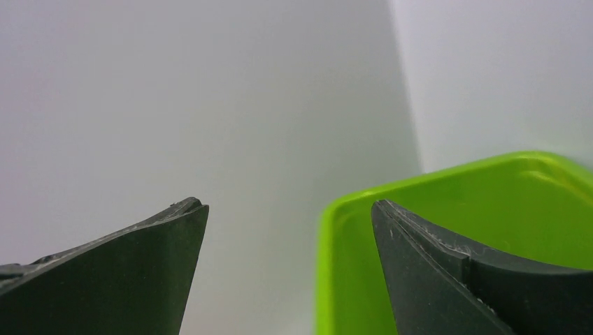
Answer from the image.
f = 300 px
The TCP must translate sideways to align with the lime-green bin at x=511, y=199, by 29.0 centimetres to the right.
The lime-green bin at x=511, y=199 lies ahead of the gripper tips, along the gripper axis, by 14.0 centimetres.
